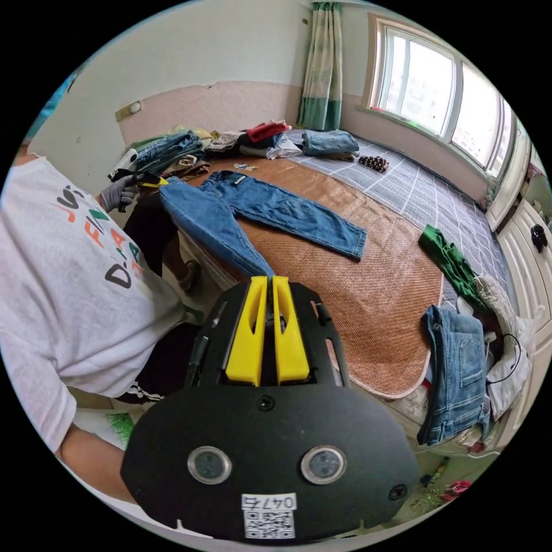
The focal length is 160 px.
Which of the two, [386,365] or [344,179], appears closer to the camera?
[386,365]

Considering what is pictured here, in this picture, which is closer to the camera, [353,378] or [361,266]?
[353,378]

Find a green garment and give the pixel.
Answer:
(451, 259)

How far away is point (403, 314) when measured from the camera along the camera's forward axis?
0.320 meters

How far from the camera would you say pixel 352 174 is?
680 mm

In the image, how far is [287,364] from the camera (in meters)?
0.064

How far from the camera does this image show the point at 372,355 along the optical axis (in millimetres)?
279

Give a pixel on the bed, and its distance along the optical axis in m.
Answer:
(322, 230), 0.448 m

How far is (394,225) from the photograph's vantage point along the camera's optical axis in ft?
1.598

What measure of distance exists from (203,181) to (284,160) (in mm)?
434

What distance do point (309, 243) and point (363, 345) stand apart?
11.17 inches

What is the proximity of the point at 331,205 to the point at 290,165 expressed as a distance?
0.369 m

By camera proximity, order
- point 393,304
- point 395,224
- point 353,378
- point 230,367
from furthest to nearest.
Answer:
1. point 395,224
2. point 393,304
3. point 353,378
4. point 230,367

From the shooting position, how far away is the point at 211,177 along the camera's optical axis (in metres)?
0.568

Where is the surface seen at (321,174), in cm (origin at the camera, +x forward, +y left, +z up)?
(64.5, -20.3, 49.7)

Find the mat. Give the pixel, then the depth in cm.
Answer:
(374, 287), 36.0 cm

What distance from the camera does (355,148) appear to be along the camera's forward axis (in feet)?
2.251

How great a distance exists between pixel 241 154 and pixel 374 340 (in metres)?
1.063

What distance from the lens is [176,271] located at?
71.3cm

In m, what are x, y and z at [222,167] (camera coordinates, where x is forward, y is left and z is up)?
(0.676, 0.283, 0.581)

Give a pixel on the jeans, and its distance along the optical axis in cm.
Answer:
(276,210), 47.7 cm
